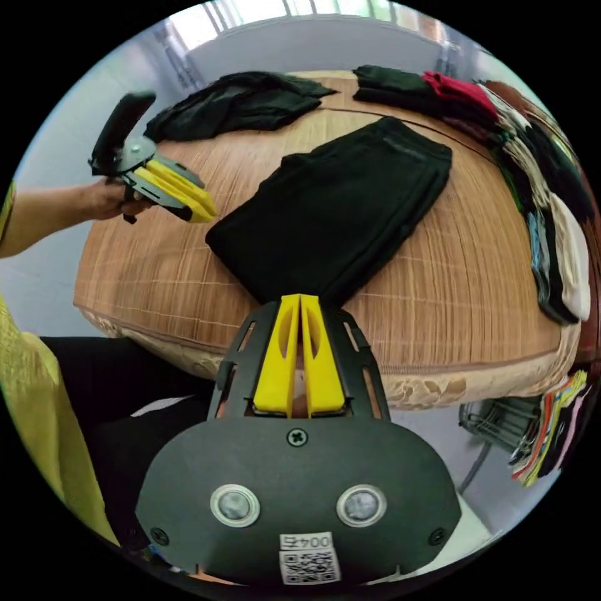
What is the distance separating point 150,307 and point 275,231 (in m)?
0.315

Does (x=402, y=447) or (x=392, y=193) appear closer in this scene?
(x=402, y=447)

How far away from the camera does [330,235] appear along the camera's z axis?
259mm

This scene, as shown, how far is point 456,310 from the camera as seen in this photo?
0.234 metres

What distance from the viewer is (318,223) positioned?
26.4 centimetres

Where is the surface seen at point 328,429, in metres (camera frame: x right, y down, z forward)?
(0.009, 0.040, 0.047)

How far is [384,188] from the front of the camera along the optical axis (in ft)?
0.877

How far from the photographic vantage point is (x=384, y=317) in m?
0.248

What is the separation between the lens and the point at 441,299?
0.241 m

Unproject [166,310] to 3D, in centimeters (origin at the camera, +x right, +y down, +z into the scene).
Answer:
(-27.1, 1.0, 28.9)

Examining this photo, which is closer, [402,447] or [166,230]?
[402,447]

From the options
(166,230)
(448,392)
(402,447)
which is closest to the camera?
(402,447)

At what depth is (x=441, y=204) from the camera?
0.268 m

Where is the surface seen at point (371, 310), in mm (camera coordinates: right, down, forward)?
(106, 8, 252)

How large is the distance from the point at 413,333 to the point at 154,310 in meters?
0.494

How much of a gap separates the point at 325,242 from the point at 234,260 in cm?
15.3

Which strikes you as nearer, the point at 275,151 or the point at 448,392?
the point at 448,392

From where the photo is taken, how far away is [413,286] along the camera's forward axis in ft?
0.820

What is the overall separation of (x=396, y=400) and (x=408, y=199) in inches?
14.09

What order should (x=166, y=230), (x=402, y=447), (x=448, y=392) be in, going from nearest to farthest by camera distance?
1. (x=402, y=447)
2. (x=448, y=392)
3. (x=166, y=230)

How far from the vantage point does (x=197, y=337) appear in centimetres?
27.3

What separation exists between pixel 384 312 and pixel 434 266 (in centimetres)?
13.4

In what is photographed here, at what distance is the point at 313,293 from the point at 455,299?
0.256 m
